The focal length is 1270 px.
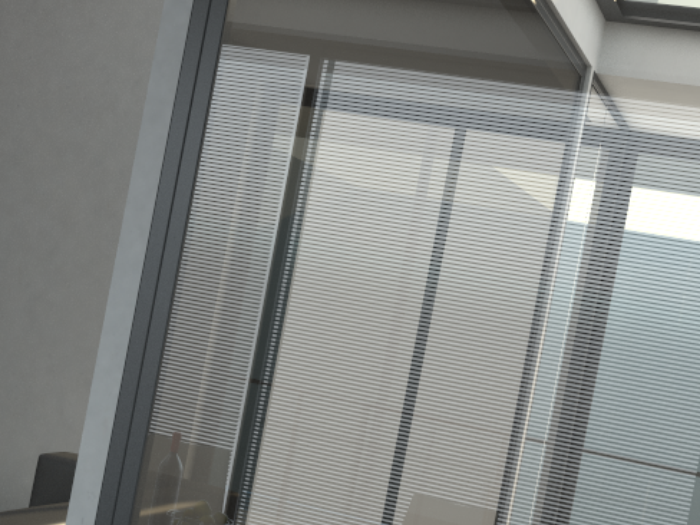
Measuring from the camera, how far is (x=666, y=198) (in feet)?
5.79

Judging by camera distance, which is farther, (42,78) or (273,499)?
(42,78)

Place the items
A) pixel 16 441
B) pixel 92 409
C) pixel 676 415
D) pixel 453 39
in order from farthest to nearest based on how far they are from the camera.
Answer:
pixel 16 441 > pixel 92 409 > pixel 453 39 > pixel 676 415

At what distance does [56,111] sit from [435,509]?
237 inches

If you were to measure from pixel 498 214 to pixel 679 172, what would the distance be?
0.26 metres

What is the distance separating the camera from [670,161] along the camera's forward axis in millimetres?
1770

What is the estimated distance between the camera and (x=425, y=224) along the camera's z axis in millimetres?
1881

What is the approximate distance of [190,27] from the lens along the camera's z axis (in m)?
2.04

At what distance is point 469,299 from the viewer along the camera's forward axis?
185cm

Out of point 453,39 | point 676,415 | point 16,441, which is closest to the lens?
point 676,415

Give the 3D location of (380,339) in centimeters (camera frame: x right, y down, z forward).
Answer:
(5, 11, 189)

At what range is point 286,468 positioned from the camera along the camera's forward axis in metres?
1.92

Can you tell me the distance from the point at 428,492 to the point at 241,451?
11.9 inches

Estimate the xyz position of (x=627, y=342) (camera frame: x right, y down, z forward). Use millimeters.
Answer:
(390, 112, 1765)

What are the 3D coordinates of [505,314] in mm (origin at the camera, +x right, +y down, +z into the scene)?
(225, 76, 1827)

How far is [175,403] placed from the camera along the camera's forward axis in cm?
199

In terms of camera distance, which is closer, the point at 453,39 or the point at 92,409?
the point at 453,39

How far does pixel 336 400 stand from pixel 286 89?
1.59 ft

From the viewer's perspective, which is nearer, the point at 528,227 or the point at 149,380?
the point at 528,227

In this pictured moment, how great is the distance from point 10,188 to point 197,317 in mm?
5788

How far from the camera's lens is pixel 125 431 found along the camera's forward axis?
6.58ft

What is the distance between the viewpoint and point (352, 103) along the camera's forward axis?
1937 millimetres

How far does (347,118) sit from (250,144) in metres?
0.16
